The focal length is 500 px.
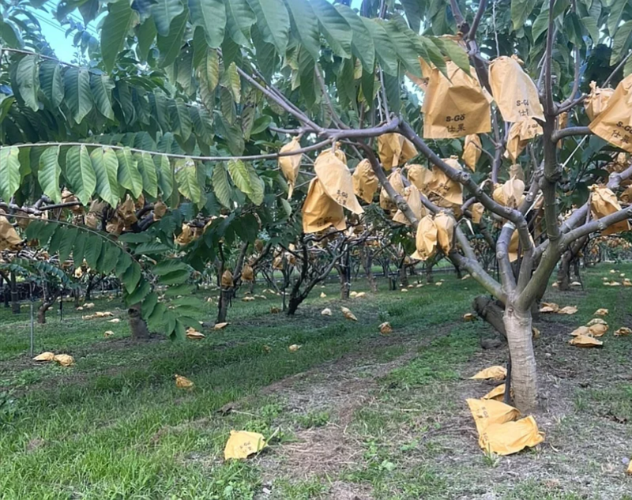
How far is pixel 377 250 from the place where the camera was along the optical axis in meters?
19.0

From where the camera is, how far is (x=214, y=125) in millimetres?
3020

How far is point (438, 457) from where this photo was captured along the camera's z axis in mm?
2721

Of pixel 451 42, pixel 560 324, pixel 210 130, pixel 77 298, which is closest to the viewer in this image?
pixel 451 42

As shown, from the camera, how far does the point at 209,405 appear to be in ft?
12.4

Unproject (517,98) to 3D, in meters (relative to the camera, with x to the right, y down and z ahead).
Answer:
(0.84, -0.63, 2.10)

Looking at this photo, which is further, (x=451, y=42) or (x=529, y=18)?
(x=529, y=18)

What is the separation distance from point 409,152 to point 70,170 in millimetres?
1801

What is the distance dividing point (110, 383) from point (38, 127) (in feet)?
8.18

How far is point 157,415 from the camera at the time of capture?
3523 millimetres

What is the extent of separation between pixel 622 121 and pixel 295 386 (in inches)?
125

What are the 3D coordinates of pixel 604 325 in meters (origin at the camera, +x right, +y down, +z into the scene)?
(3.50, 0.91, 6.11)

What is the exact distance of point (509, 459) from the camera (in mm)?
2660

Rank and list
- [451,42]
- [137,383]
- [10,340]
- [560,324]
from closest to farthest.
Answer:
[451,42] → [137,383] → [560,324] → [10,340]

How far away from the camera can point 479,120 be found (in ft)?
6.92

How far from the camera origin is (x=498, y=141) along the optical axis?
3.66 metres

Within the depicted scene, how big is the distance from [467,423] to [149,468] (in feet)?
6.17

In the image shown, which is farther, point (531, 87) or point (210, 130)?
point (210, 130)

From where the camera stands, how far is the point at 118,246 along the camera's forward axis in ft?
11.7

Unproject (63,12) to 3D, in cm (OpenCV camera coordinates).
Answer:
(-101, -95, 202)

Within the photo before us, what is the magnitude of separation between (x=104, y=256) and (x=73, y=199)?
1.56 metres

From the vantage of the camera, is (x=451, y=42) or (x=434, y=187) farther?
(x=434, y=187)

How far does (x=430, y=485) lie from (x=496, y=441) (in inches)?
21.6
